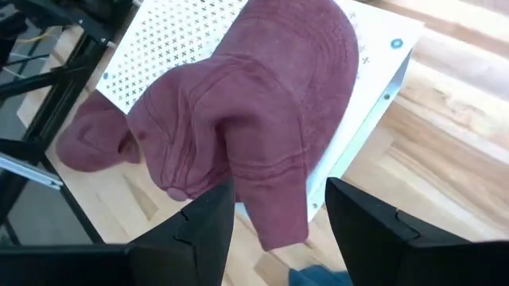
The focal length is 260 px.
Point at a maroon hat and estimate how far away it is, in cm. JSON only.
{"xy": [235, 117], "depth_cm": 18.1}
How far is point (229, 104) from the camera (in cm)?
18.4
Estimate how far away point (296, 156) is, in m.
0.186
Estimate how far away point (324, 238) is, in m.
0.335
